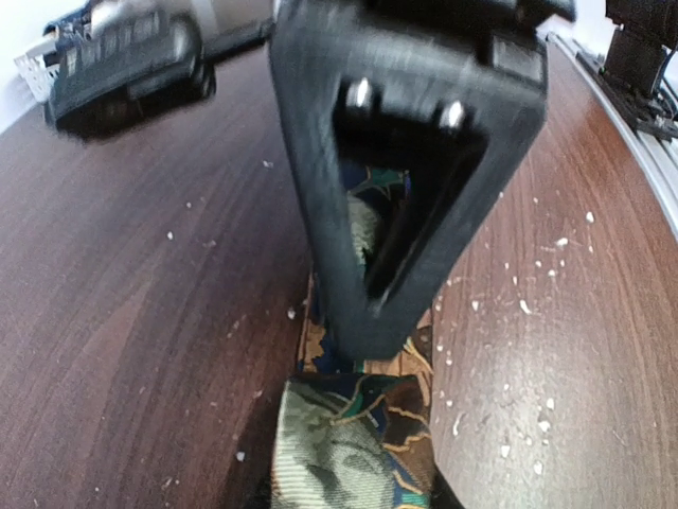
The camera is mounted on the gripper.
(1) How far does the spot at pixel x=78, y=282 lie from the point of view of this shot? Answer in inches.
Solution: I'd say 5.6 in.
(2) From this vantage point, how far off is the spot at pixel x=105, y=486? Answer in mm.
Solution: I'd estimate 88 mm.
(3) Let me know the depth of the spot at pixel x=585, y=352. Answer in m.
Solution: Around 0.115 m.
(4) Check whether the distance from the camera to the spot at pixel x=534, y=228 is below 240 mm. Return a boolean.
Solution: true
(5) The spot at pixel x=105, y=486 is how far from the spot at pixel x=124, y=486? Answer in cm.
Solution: About 0.9 cm, straight-line.
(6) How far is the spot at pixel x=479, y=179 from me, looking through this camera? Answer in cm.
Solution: It's about 7.8 cm away.
